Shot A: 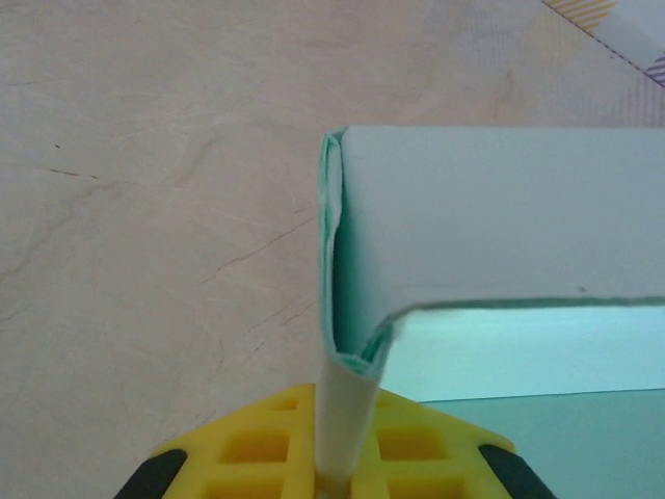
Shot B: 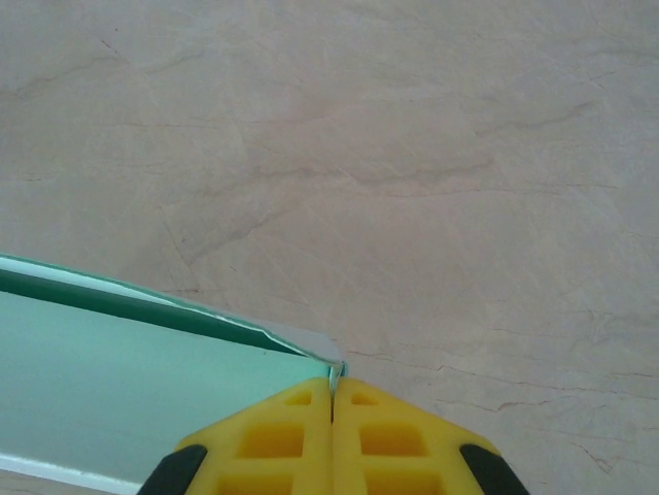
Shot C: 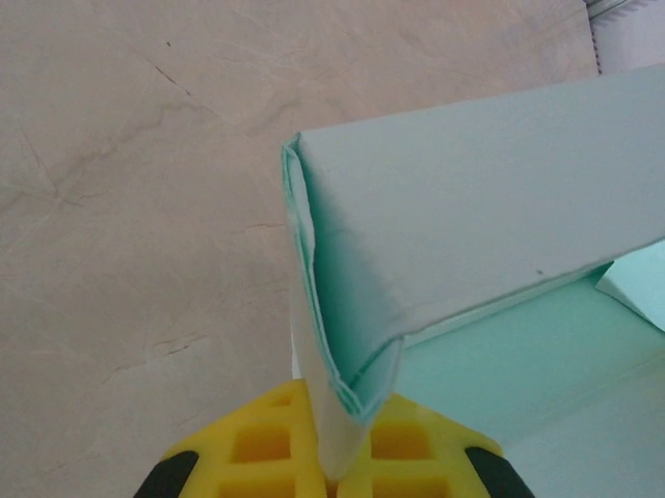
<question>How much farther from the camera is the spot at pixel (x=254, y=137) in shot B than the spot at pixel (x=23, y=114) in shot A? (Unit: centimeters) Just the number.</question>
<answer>9</answer>
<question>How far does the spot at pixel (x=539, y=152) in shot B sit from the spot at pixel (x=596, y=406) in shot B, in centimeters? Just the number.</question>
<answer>16</answer>
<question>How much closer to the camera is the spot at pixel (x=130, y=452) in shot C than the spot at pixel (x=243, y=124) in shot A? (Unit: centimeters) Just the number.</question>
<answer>6</answer>
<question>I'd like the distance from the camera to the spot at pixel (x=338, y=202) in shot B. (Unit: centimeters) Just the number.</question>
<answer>25</answer>
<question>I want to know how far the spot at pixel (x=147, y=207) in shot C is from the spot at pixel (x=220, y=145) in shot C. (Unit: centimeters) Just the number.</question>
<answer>4</answer>
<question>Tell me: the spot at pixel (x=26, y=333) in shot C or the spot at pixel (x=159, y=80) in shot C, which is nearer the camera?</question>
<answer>spot at pixel (x=26, y=333) in shot C</answer>
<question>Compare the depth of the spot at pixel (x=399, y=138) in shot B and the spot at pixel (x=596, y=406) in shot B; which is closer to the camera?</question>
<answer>spot at pixel (x=596, y=406) in shot B</answer>
